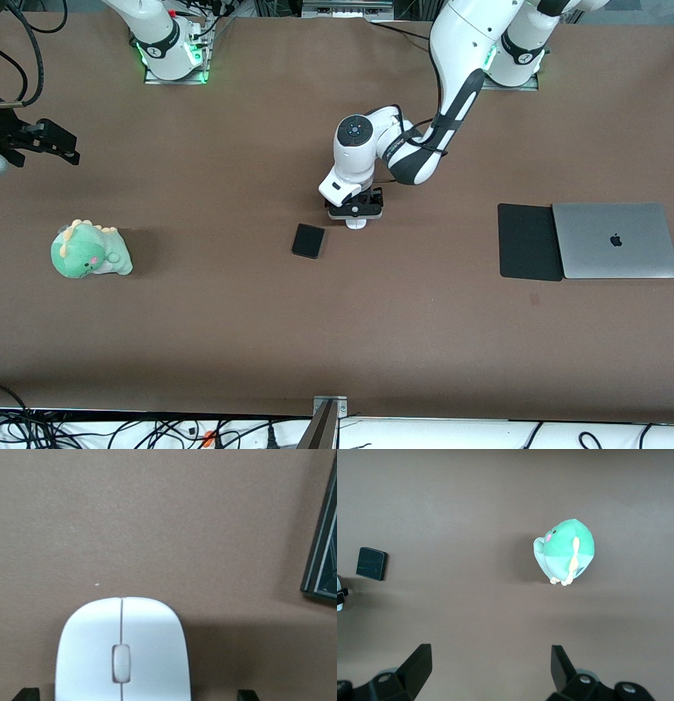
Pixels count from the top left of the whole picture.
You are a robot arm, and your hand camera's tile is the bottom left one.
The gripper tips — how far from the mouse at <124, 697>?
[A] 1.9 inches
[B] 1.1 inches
[B]
